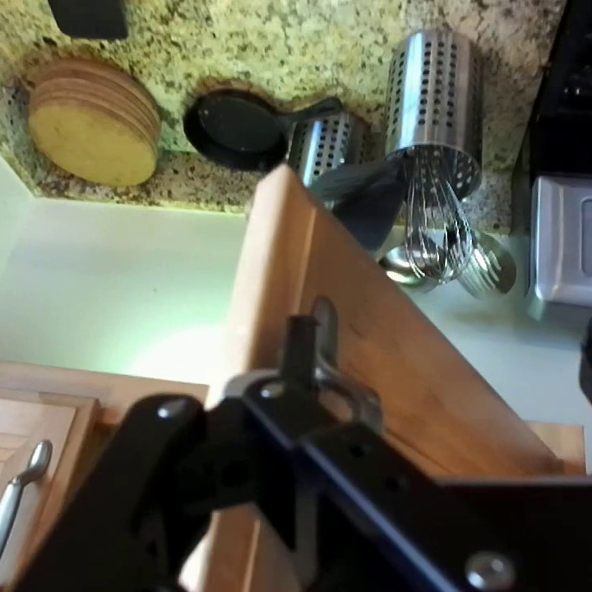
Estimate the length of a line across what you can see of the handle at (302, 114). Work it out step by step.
Physical span ≈ 9.5 cm
Opposite edges: (281, 122), (341, 102)
Span in the image = √((341 - 281)² + (122 - 102)²) = 63 px
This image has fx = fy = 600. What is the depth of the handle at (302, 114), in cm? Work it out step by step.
Depth = focal length · physical span / span in the image = 600 · 9.5 / 63 = 90.5 cm
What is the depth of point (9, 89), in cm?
87.6
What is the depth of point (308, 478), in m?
0.092
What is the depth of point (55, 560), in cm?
7.8
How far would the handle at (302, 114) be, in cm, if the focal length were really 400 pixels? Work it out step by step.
Depth = focal length · physical span / span in the image = 400 · 9.5 / 63 = 60.3 cm
